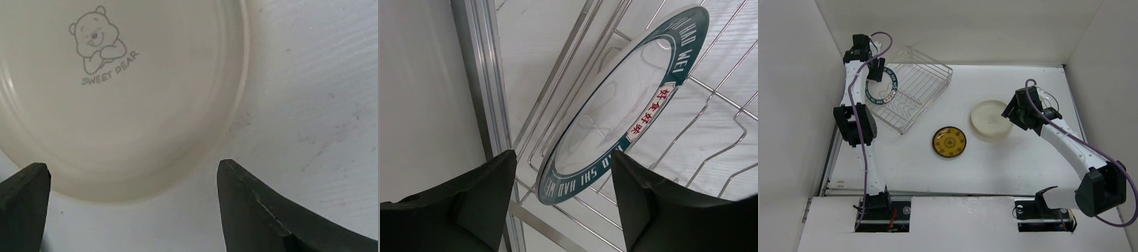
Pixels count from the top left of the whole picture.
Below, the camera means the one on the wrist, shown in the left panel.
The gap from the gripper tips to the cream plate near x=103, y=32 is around 15 cm.
